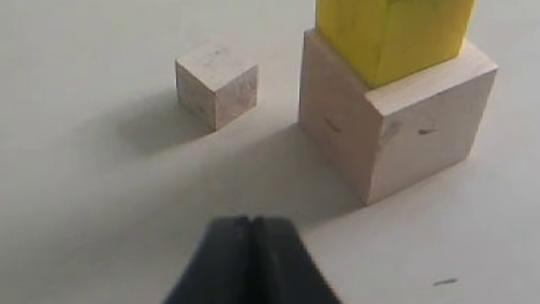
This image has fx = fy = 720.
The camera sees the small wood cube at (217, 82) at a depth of 45.4cm.
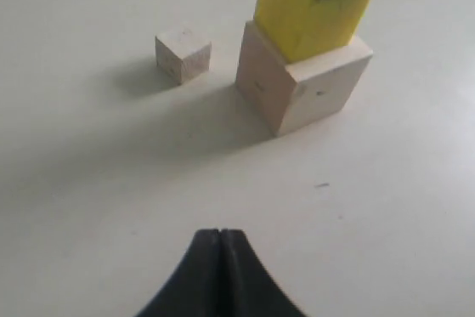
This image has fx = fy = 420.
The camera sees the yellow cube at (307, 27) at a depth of 30.7cm.
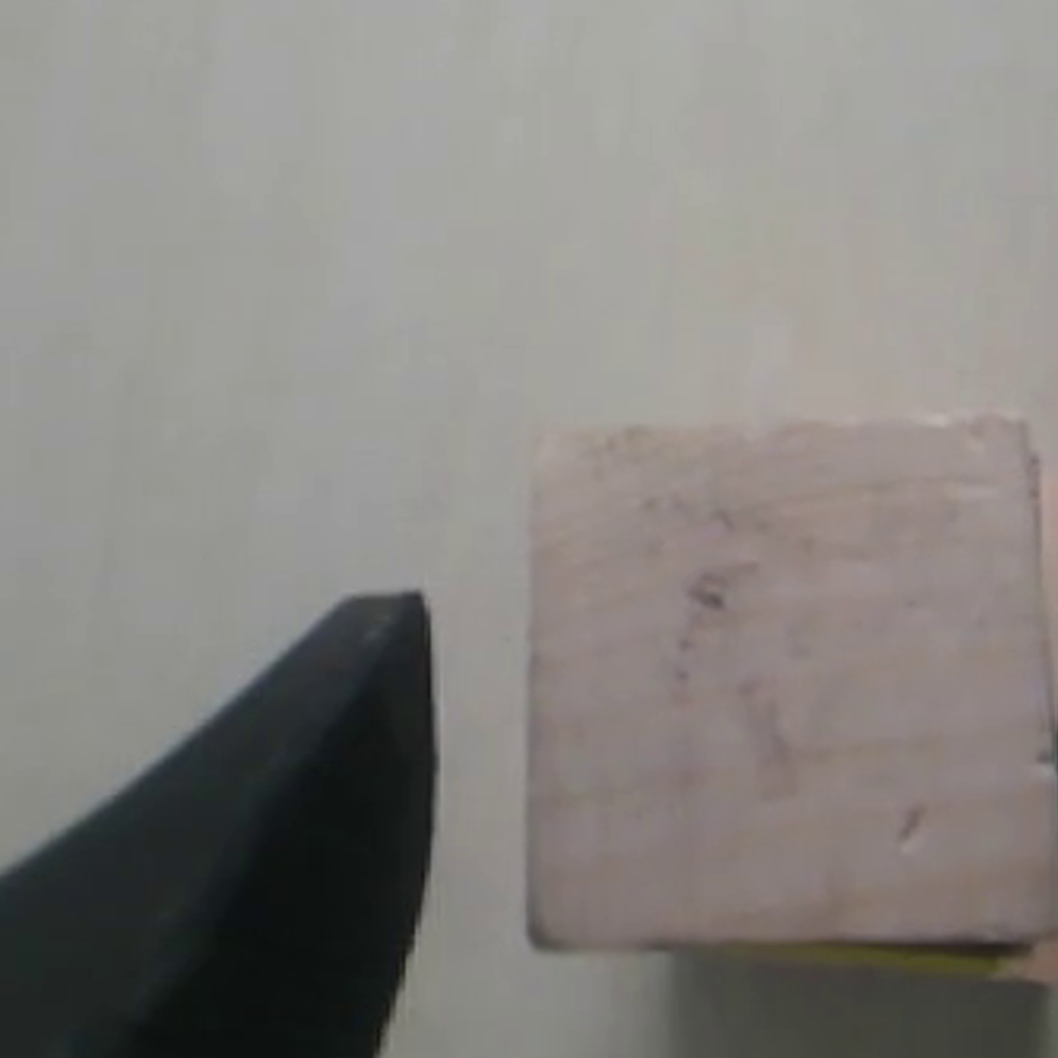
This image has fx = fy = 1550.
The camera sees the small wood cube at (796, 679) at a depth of 11.9cm.
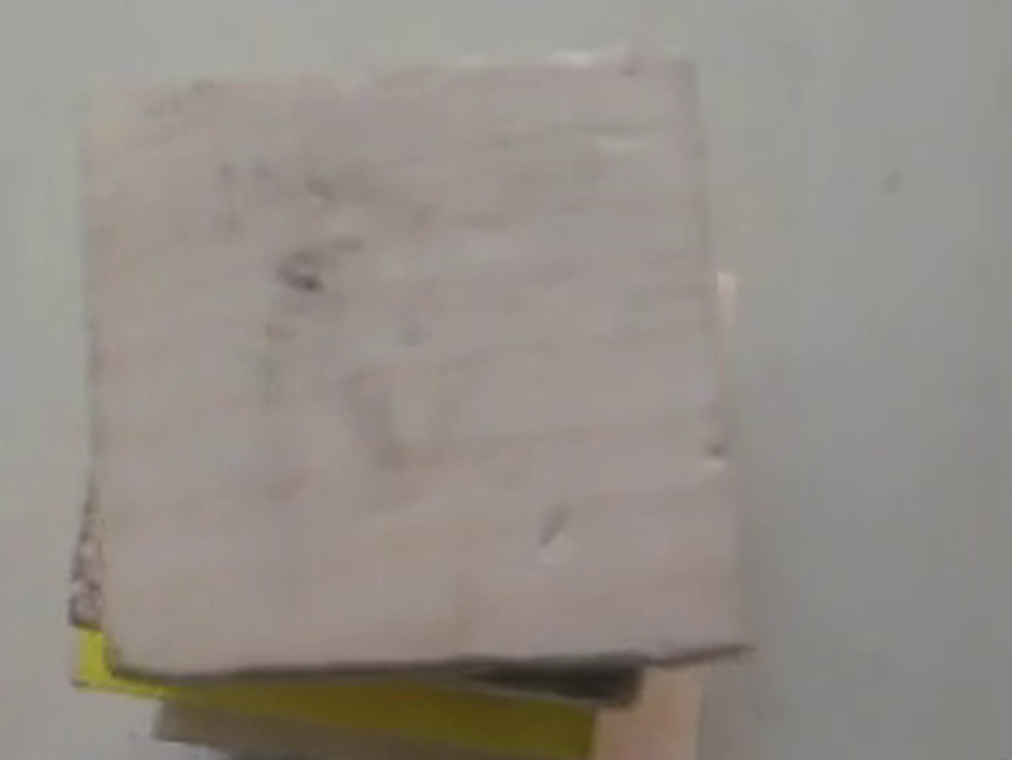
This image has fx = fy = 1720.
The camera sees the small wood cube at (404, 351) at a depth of 11.0cm.
